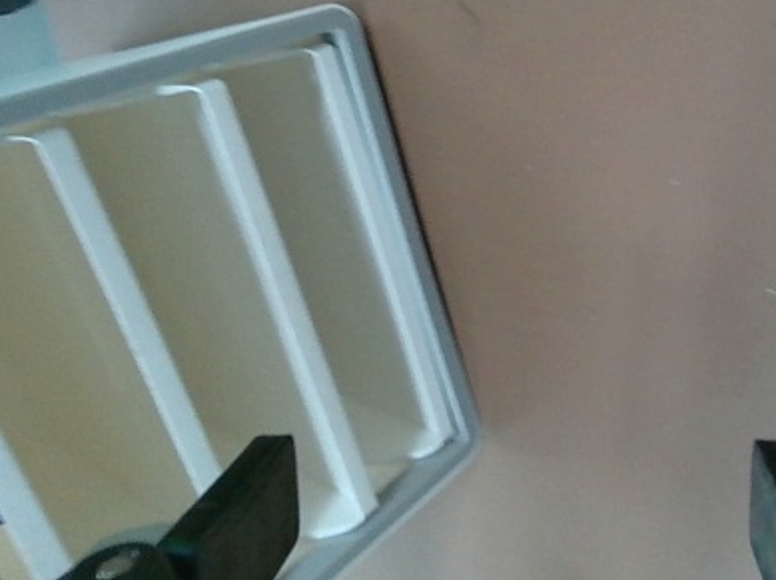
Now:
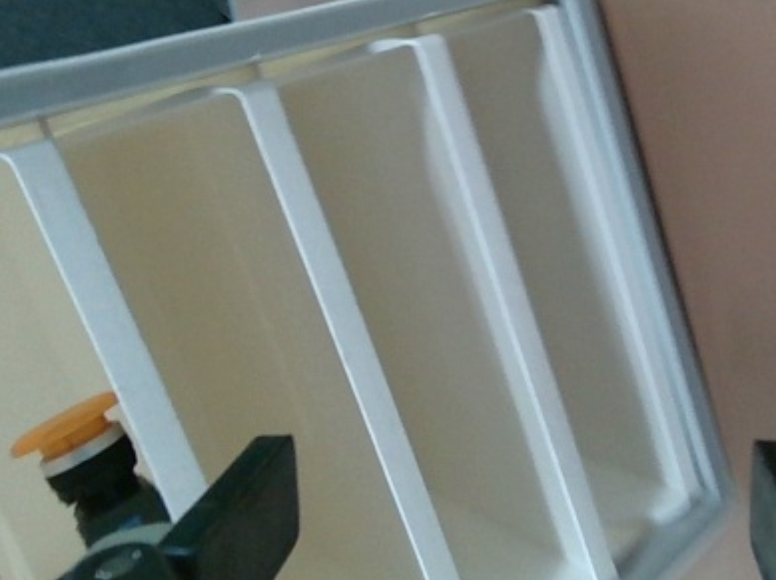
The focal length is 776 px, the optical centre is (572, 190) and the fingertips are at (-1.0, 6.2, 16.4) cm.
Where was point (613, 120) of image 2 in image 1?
[380, 140]
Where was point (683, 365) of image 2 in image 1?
[438, 332]
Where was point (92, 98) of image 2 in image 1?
out of view
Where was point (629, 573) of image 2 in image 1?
[388, 499]
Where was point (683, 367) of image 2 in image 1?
[438, 334]
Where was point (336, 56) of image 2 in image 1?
[125, 101]
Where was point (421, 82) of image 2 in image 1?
[205, 122]
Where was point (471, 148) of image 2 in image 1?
[251, 174]
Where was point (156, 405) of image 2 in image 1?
out of view
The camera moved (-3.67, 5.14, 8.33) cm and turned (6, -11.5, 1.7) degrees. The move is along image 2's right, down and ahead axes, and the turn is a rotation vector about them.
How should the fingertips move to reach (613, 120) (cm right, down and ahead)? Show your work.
In image 1: (380, 140)
Lens distortion: small
With the camera's turn undone = (380, 140) rotated by (-6, 11.5, -1.7) degrees = (540, 225)
Parallax in y = 225 - 120 = 105 px
Pixels from centre = 225 - 190 = 35 px
Depth = (focal length * move down - pixels from centre * move ahead) / parallax = (776 * 5.14 - 35 * 8.33) / 105 = (3988.64 - 291.55) / 105 = 3697.09 / 105 = 35.2 cm
Right of the camera = (x - centre x) * depth / focal length = (613 - 572) * 35.2 / 776 = 1.9 cm
Down from the camera = (y - centre y) * depth / focal length = (120 - 190) * 35.2 / 776 = -3.2 cm
From the fingertips = (right, down, depth) - fingertips = (1.9, -3.2, 35.2) - (-1.0, 6.2, 16.4) = (2.9, -9.4, 18.8) cm
Between the fingers? no
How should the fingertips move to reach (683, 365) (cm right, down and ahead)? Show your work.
In image 1: (438, 332)
Lens distortion: small
With the camera's turn undone = (438, 332) rotated by (-6, 11.5, -1.7) degrees = (599, 417)
Parallax in x = 599 - 683 = -84 px
Pixels from centre = 599 - 572 = 27 px
Depth = (focal length * move right - pixels from centre * move ahead) / parallax = (776 * (-3.67) - 27 * 8.33) / (-84) = (-2847.92 - 224.91) / (-84) = -3072.83 / (-84) = 36.6 cm
Right of the camera = (x - centre x) * depth / focal length = (683 - 572) * 36.6 / 776 = 5.2 cm
Down from the camera = (y - centre y) * depth / focal length = (365 - 190) * 36.6 / 776 = 8.3 cm
From the fingertips = (right, down, depth) - fingertips = (5.2, 8.3, 36.6) - (-1.0, 6.2, 16.4) = (6.2, 2.1, 20.2) cm
Between the fingers? no
